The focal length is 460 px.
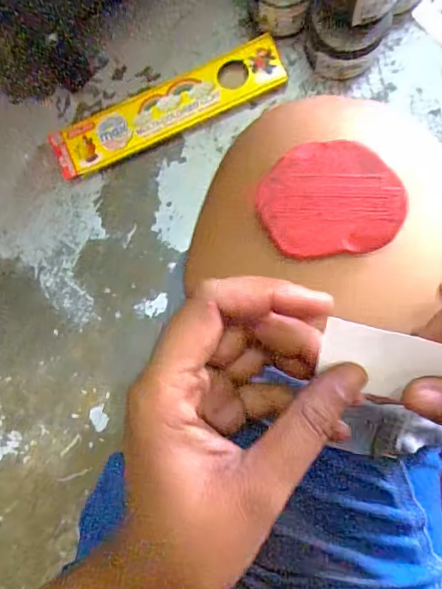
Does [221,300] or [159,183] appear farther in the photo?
[159,183]

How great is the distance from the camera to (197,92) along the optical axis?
44.1 cm

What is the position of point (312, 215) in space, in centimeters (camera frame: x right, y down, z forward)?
(3.9, -3.4, 19.8)

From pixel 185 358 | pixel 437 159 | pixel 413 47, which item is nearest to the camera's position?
pixel 185 358

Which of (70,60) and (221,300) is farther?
(70,60)

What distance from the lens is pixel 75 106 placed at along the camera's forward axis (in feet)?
1.52

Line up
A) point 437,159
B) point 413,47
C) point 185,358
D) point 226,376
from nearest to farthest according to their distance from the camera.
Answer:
point 185,358 < point 226,376 < point 437,159 < point 413,47

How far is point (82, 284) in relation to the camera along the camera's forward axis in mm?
465

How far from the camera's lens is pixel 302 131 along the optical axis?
0.24 m

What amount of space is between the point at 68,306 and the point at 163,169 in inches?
6.56

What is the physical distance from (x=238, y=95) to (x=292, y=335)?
33.3 cm

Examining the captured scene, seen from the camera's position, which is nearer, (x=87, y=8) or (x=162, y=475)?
(x=162, y=475)

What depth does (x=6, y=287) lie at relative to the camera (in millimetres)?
472

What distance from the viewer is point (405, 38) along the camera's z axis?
43.6cm

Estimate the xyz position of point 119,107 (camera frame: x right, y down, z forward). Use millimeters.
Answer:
(-99, -183, 454)

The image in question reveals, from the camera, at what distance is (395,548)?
264mm

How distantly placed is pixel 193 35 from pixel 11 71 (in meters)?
0.19

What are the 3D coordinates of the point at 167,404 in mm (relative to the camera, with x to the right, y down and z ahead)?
(-18, 38, 158)

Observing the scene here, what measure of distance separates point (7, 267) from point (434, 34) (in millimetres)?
473

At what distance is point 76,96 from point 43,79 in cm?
3.6

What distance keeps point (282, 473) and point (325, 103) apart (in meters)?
0.18

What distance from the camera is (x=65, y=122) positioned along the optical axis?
461 mm

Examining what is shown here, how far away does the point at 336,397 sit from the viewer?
0.17 m
